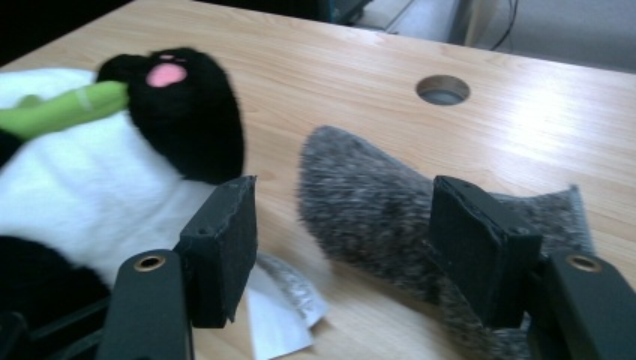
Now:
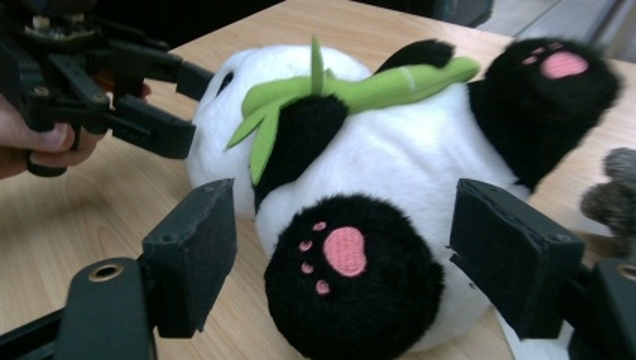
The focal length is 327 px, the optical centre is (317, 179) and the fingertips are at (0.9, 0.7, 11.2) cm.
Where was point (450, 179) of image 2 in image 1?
[95, 190]
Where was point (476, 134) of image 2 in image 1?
[142, 141]
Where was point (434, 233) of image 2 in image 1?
[74, 242]
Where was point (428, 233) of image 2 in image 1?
[67, 244]
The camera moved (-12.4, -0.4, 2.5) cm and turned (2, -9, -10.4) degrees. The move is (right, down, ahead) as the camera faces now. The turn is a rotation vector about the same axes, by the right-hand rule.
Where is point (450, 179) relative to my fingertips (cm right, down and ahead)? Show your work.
Same point in image 1: (95, 190)
Lens distortion: small
With the camera's turn undone = (95, 190) rotated by (-2, 9, 10.4) degrees = (164, 168)
Shift in x = 164 - 450 = -286 px
Pixels from centre = 164 - 317 = -153 px
Depth = (focal length * move right - pixels from centre * move ahead) / shift = (327 * (-12.4) - (-153) * 2.5) / (-286) = (-4054.8 - (-382.5)) / (-286) = -3672.3 / (-286) = 12.8 cm
Right of the camera = (x - centre x) * depth / focal length = (450 - 317) * 12.8 / 327 = 5.2 cm
Down from the camera = (y - centre y) * depth / focal length = (179 - 179) * 12.8 / 327 = 0.0 cm
From the fingertips = (right, down, depth) - fingertips = (5.2, 0.0, 12.8) - (0.9, 0.7, 11.2) = (4.3, -0.7, 1.6) cm
Would closing now pinch that exact spot? no
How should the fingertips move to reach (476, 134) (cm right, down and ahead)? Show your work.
Same point in image 1: (142, 141)
Lens distortion: small
With the camera's turn undone = (142, 141) rotated by (-2, 9, 10.4) degrees = (212, 130)
Shift in x = 212 - 476 = -264 px
Pixels from centre = 212 - 317 = -105 px
Depth = (focal length * move right - pixels from centre * move ahead) / shift = (327 * (-12.4) - (-105) * 2.5) / (-264) = (-4054.8 - (-262.5)) / (-264) = -3792.3 / (-264) = 14.4 cm
Right of the camera = (x - centre x) * depth / focal length = (476 - 317) * 14.4 / 327 = 7.0 cm
Down from the camera = (y - centre y) * depth / focal length = (134 - 179) * 14.4 / 327 = -2.0 cm
From the fingertips = (right, down, depth) - fingertips = (7.0, -2.0, 14.4) - (0.9, 0.7, 11.2) = (6.1, -2.7, 3.2) cm
Would closing now pinch that exact spot? no
